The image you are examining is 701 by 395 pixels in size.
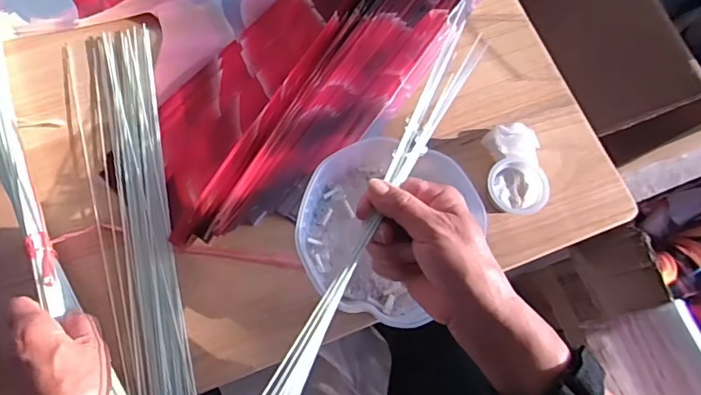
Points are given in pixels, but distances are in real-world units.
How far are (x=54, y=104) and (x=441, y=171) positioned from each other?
379 mm

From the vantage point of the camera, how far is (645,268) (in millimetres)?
612

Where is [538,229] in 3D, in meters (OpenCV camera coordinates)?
(0.171, 0.029, 0.498)

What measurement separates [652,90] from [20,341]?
68.2 cm

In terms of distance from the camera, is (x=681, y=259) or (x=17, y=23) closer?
(x=17, y=23)

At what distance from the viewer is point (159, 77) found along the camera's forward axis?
0.497m

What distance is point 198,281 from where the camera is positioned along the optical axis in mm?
455

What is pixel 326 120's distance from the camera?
0.488 meters

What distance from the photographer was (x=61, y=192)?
463 millimetres

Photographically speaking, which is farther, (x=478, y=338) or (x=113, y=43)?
(x=113, y=43)

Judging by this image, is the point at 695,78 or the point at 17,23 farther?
the point at 695,78

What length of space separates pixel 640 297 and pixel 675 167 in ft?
2.025

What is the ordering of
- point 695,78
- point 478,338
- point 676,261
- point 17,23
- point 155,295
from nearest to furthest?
point 478,338 → point 155,295 → point 17,23 → point 695,78 → point 676,261

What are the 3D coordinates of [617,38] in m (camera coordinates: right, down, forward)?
(0.322, -0.195, 0.661)

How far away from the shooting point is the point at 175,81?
0.498 m

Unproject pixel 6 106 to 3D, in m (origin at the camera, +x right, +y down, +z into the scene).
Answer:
(-0.319, -0.084, 0.450)

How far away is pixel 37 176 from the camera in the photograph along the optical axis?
0.464m

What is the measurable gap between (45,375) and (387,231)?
0.246m

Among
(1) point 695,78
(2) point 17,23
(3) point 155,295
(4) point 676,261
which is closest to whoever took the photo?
(3) point 155,295

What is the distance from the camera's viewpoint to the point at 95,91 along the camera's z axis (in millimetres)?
492

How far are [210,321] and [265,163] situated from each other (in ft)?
0.487

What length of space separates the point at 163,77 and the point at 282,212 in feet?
0.599

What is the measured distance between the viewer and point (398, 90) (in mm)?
526
